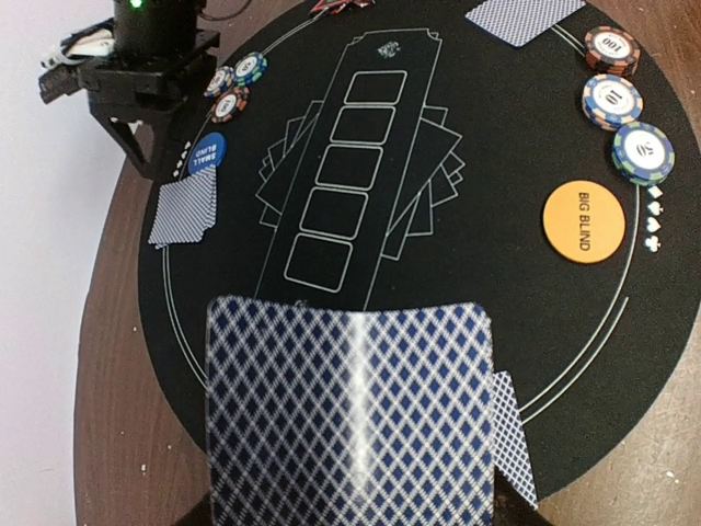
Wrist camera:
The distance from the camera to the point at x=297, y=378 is 6.5 centimeters.
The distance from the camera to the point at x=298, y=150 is 27.5 centimeters.
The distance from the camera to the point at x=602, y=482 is 14.8 centimeters.
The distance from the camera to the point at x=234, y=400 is 6.2 centimeters.
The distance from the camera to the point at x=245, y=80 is 32.1 centimeters.
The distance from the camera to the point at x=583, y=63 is 19.7 centimeters.
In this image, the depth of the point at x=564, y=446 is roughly 16.1 centimeters.
